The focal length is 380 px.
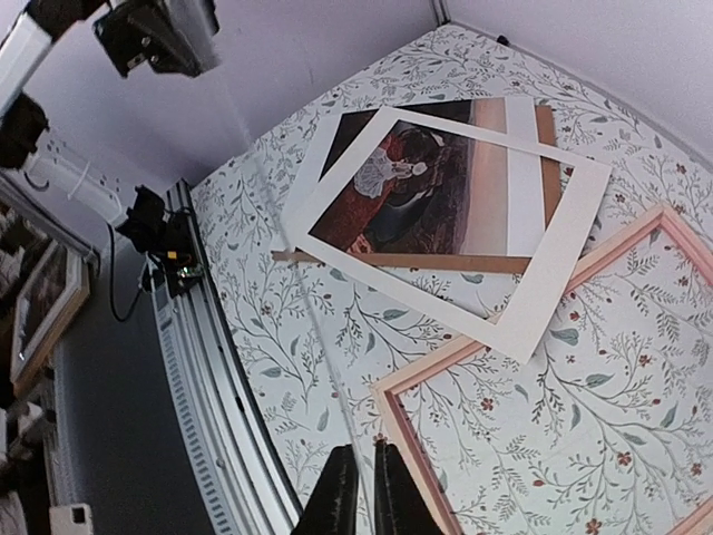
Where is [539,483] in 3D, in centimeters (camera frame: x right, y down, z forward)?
(18.0, 21.7, 30.6)

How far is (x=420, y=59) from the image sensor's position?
0.70 m

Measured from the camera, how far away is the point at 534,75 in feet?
1.86

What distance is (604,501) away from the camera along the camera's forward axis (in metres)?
0.27

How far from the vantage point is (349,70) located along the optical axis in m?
0.80

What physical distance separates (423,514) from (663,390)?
397 mm

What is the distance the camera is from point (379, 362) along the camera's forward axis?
0.43m

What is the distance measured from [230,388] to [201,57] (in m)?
0.41

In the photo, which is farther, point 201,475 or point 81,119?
point 81,119

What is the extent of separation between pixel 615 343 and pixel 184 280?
0.64m

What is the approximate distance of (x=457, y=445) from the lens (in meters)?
0.36

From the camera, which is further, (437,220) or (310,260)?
(310,260)

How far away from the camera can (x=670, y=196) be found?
0.38m

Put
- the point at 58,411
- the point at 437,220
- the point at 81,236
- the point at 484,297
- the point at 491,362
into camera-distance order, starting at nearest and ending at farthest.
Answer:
the point at 491,362 → the point at 484,297 → the point at 437,220 → the point at 58,411 → the point at 81,236

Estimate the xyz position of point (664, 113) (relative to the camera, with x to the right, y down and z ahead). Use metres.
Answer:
(0.471, -0.234, 0.420)

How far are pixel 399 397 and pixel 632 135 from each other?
19.71 inches

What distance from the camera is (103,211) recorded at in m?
0.49

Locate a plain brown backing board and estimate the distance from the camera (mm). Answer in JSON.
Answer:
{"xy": [544, 167], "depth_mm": 471}
